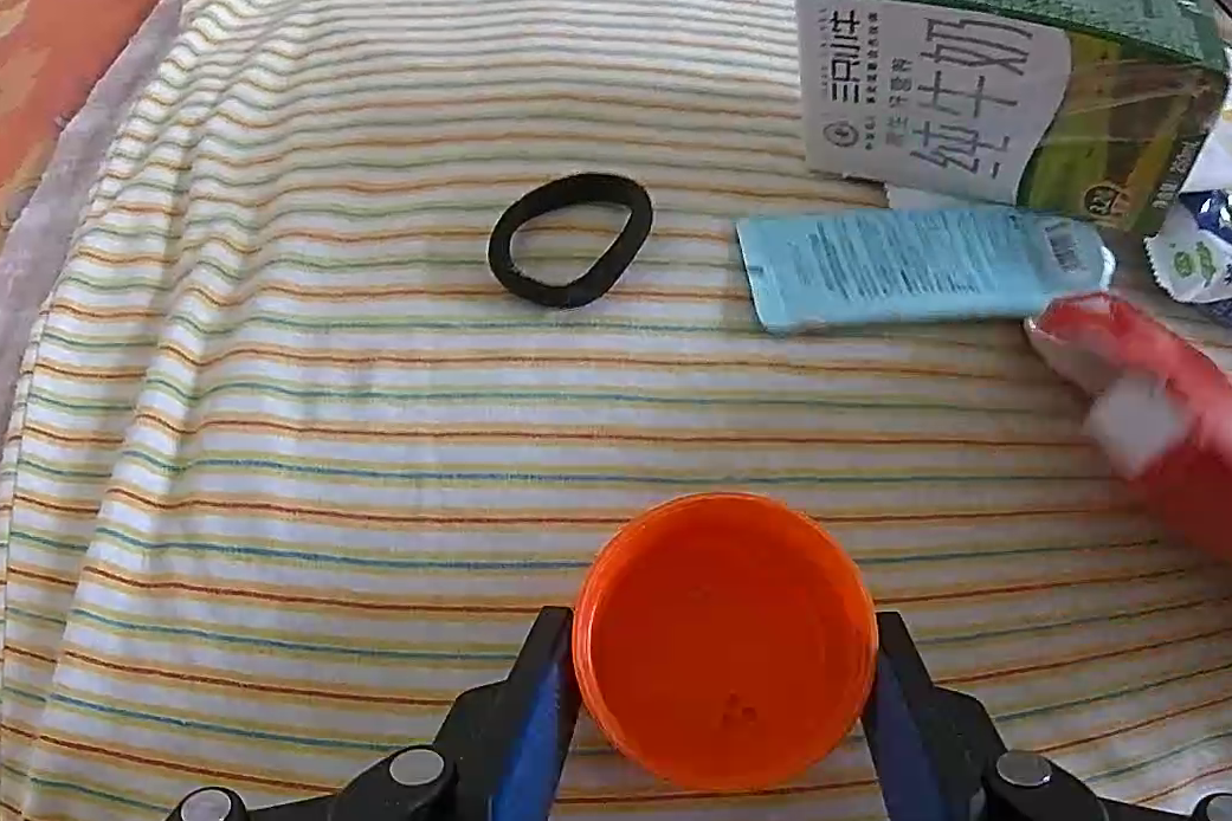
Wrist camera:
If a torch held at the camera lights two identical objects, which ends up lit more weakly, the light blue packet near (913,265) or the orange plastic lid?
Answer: The light blue packet.
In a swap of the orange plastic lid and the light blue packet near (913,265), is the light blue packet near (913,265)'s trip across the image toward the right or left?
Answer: Left.
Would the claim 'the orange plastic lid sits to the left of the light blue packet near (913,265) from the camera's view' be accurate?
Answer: Yes.
